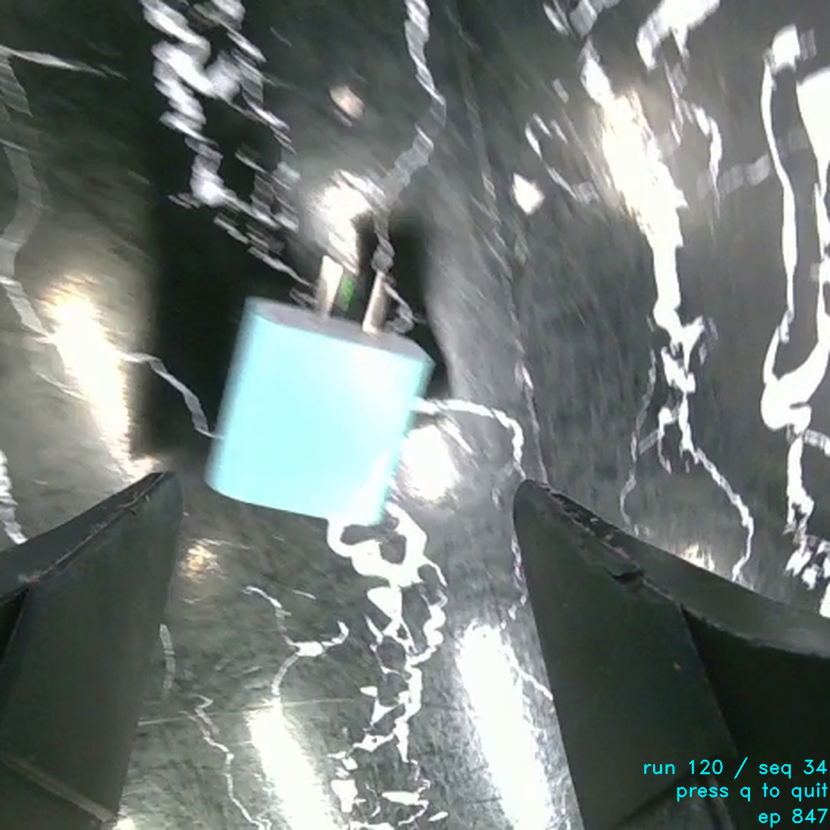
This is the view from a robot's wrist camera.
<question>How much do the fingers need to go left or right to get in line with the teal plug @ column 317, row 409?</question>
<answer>Something like 0.3 inches to the left.</answer>
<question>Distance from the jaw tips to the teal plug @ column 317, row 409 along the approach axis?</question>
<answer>Roughly 0.7 inches.</answer>
